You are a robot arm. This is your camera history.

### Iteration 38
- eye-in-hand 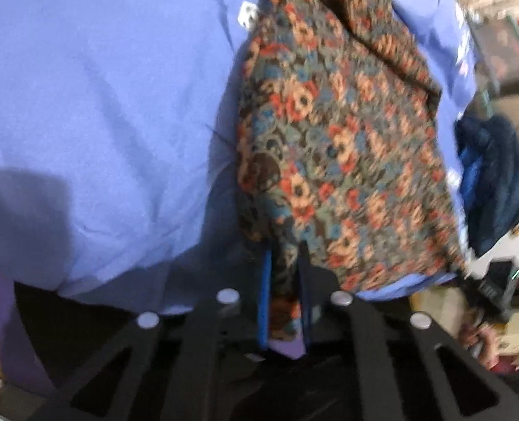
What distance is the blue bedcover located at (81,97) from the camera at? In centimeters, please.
11.1 centimetres
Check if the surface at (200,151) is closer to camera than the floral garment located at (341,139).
Yes
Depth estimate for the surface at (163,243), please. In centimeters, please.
13.5 centimetres

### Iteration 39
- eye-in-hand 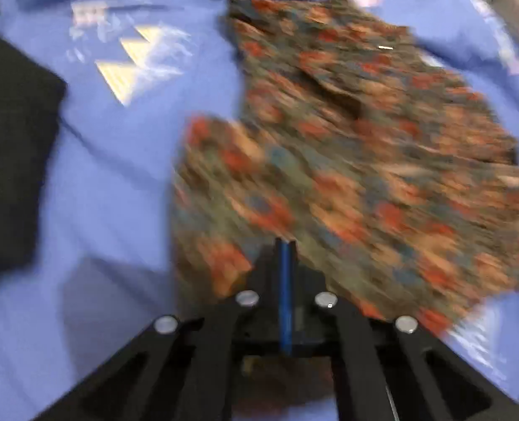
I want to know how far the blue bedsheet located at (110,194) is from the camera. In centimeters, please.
15.5 centimetres
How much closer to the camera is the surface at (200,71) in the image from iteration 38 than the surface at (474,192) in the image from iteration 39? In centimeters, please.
7.6 centimetres
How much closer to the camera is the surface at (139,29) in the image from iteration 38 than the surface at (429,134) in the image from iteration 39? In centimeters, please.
8.1 centimetres
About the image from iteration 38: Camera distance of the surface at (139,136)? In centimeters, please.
13.0 centimetres
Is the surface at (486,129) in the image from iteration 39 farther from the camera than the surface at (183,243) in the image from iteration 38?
Yes
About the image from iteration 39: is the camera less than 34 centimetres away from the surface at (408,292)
Yes
